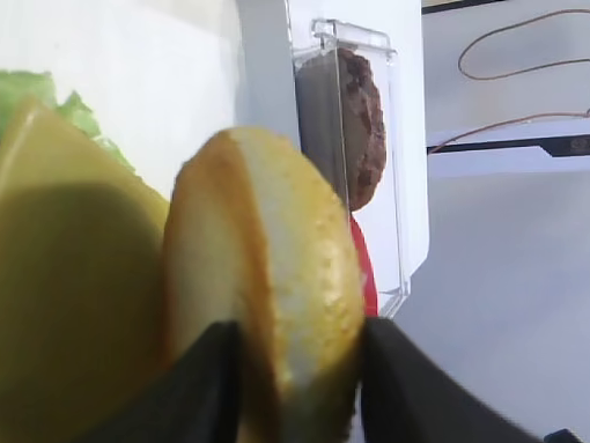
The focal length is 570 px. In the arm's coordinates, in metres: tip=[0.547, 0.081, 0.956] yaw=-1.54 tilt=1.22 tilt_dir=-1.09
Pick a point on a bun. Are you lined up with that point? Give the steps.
Bun: pixel (260, 255)
Where the gripper would land, going straight down: (87, 368)
Gap right in the picture ≈ -0.017 m, after correcting for the viewing angle (in raw pixels, the point is right of the landing spot)
Gap up in the picture ≈ 0.027 m
Picture right, in the arm's axes = (cos(yaw), sin(yaw)) = (cos(-1.54), sin(-1.54)) = (0.031, -1.000)
Picture up, in the arm's axes = (-sin(yaw), cos(yaw)) = (1.000, 0.031)
Move = gap right × picture right + gap up × picture up = -0.017 × (0.031, -1.000) + 0.027 × (1.000, 0.031) = (0.026, 0.018) m
Target = tip + move = (0.547, 0.081) + (0.026, 0.018) = (0.573, 0.099) m
Length of the move = √(0.026² + 0.018²) = 0.032 m
Lined up (within 0.02 m)? 0.032 ≥ 0.02, so no
